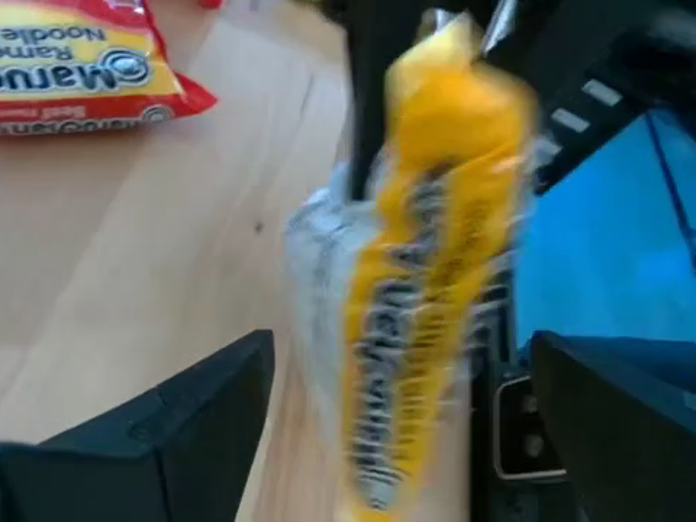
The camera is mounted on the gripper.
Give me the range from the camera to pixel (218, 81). 272 millimetres
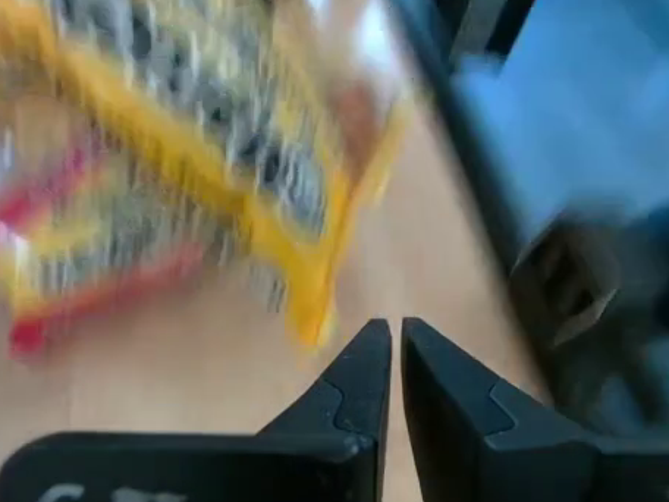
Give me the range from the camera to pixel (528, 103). 1660 millimetres
